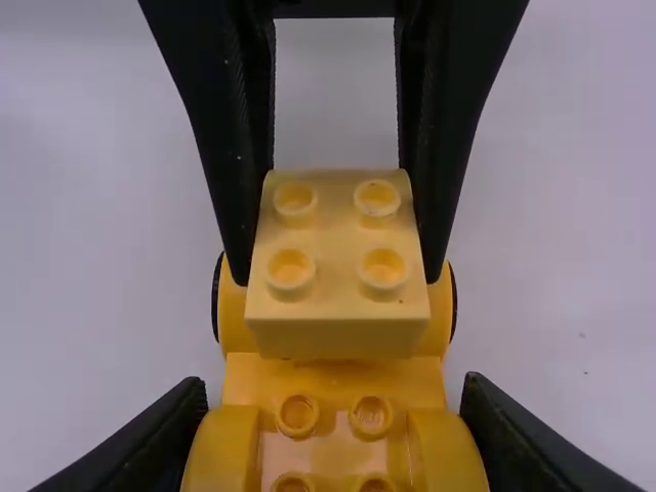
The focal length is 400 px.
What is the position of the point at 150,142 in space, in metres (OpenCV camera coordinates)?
(-0.074, -0.044, 0.165)

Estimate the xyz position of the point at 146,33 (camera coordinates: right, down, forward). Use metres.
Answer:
(-0.098, -0.117, 0.214)

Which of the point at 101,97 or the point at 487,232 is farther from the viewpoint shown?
the point at 101,97

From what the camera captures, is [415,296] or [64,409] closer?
[415,296]

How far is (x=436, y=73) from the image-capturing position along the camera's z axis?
2.59 inches

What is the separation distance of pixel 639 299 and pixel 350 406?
0.107m

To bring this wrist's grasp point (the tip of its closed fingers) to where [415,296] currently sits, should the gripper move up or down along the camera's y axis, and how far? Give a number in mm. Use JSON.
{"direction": "up", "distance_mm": 27}

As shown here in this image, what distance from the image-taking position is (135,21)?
22.0 centimetres

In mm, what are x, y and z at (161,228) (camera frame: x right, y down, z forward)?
(-59, -8, 140)

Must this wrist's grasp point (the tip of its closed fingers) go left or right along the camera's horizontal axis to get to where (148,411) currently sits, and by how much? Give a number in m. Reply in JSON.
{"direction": "left", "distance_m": 0.034}

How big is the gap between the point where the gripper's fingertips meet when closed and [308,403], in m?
0.011

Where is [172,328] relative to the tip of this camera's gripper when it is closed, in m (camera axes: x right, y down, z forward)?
(-0.047, -0.012, 0.024)

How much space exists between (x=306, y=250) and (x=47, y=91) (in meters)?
0.179

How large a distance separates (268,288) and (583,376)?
0.099 meters

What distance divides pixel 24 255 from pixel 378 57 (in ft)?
0.583

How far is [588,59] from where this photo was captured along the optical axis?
211 mm

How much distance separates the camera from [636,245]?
142 mm

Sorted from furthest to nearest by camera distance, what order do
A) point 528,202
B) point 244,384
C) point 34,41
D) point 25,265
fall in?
point 34,41
point 528,202
point 25,265
point 244,384

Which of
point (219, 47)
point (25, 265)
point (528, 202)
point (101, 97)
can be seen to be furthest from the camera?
point (101, 97)

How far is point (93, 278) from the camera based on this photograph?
12.8cm

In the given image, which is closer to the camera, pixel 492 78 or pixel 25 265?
pixel 492 78

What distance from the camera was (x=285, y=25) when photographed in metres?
0.221

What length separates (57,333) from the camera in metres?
0.117

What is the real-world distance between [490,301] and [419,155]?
0.235 ft

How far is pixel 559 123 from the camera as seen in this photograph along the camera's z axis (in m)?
0.180

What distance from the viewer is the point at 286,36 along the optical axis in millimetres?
214

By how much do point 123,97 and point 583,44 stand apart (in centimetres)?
24.2
